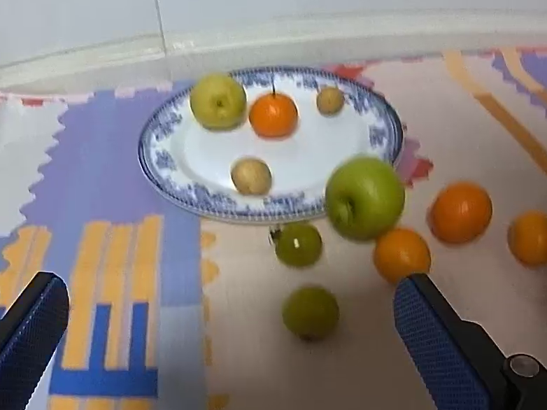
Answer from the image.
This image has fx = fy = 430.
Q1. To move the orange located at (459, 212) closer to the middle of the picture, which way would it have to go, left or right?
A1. left

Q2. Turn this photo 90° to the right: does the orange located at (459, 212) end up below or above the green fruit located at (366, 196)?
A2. below

